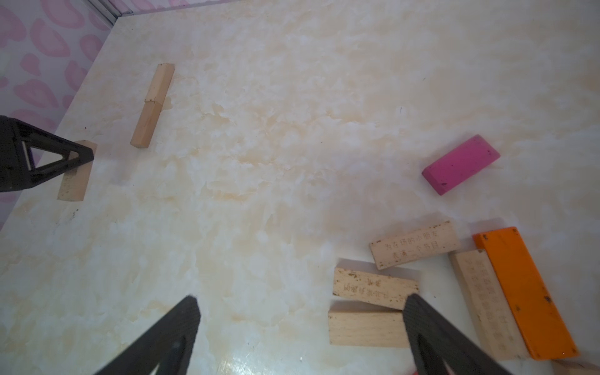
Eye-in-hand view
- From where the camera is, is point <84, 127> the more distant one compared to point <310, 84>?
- yes
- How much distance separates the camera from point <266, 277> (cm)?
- approx. 23.7 cm
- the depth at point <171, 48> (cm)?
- approx. 41.3 cm
